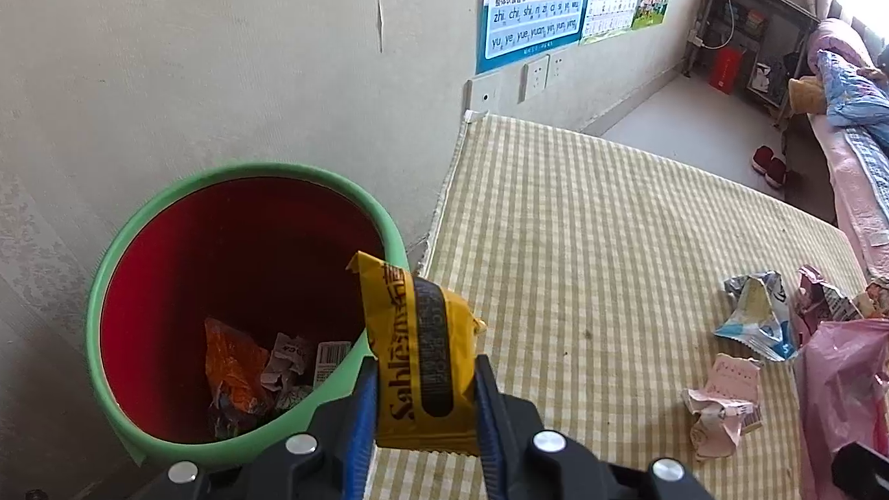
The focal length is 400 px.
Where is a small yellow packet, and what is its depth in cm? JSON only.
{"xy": [424, 330], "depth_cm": 11.4}
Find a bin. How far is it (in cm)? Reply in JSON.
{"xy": [251, 245], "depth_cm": 35.2}
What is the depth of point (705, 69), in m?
1.707
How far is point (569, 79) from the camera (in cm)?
85.4
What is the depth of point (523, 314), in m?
0.253
